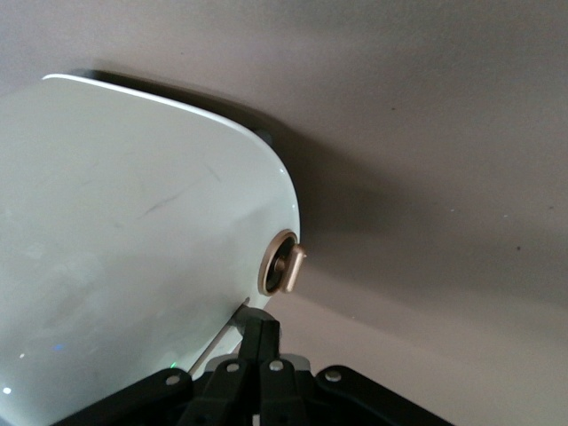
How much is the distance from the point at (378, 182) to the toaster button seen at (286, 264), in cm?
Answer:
Roughly 6.8 centimetres in a straight line.
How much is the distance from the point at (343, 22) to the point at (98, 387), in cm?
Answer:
Roughly 16.8 centimetres in a straight line.
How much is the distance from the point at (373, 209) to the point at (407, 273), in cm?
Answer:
Roughly 4.9 centimetres in a straight line.
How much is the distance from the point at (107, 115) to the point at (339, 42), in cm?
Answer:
Roughly 12.7 centimetres in a straight line.
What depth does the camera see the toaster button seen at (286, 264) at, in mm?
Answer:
Close to 194 millimetres.
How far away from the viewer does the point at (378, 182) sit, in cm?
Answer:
Maybe 18.1 centimetres.
